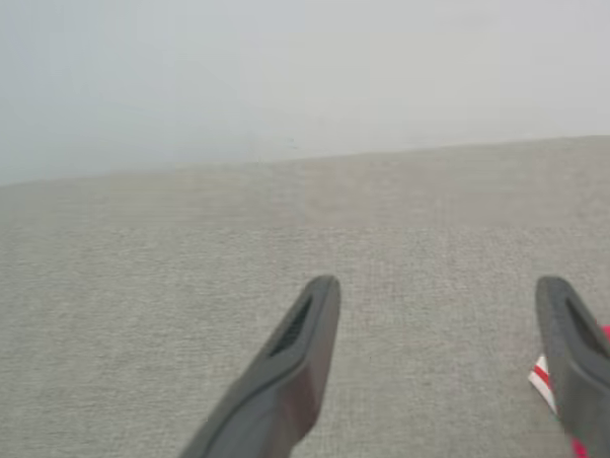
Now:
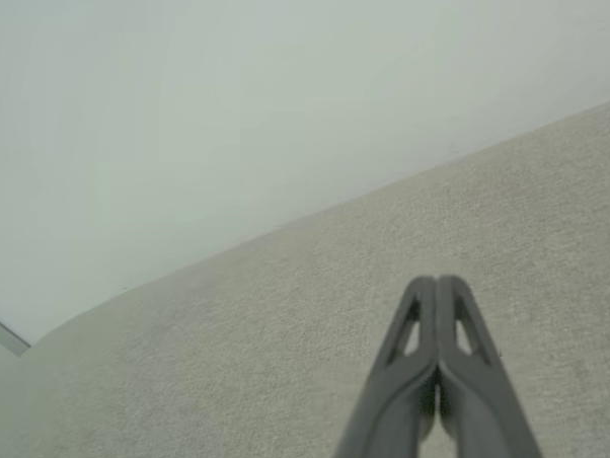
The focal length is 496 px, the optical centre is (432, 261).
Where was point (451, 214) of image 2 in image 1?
[196, 232]
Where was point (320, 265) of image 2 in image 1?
[18, 256]
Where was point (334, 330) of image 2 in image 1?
out of view
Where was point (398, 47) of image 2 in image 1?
[206, 19]
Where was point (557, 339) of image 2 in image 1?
hidden
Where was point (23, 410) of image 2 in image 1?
out of view
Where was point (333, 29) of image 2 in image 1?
out of view
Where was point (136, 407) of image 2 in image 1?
out of view
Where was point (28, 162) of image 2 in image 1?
out of view
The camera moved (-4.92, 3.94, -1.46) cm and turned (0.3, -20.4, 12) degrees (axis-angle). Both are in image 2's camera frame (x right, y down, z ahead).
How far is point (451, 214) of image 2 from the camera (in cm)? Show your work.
Match in image 1: (196, 232)
Lens distortion: small
Without the rotation = (196, 232) rotated by (-0.3, 20.4, -12) degrees = (387, 265)
Disparity in x = 387 - 451 = -64 px
Pixels from centre = 387 - 432 = -45 px
Depth = (focal length * move right - pixels from centre * move ahead) / disparity = (496 * (-4.92) - (-45) * (-1.46)) / (-64) = (-2440.32 - 65.7) / (-64) = -2506.02 / (-64) = 39.2 cm
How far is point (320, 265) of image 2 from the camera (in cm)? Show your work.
Match in image 1: (18, 256)
Lens distortion: too large to triangulate
Depth ≈ 41.2 cm
